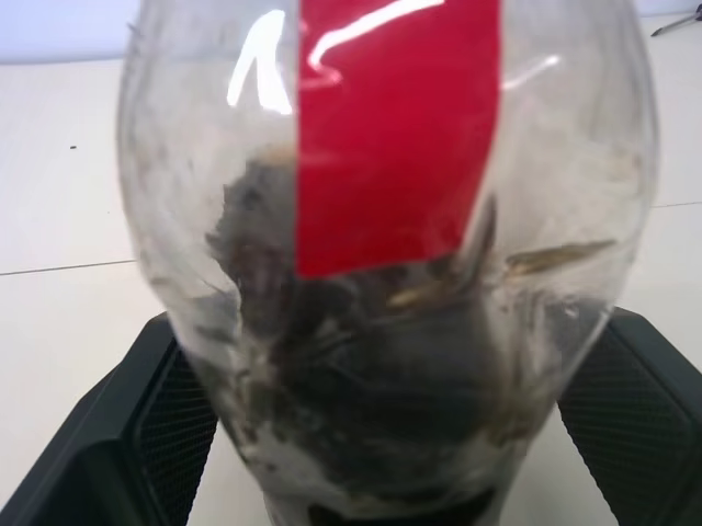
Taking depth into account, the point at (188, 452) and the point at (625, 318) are 8.1 cm apart.
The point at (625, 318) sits 8.0 cm from the camera.
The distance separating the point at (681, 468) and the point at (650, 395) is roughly 1.0 cm.
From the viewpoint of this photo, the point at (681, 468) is 5.9 cm away.
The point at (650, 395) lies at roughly 6.4 cm from the camera.
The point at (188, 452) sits 7.0 cm from the camera.
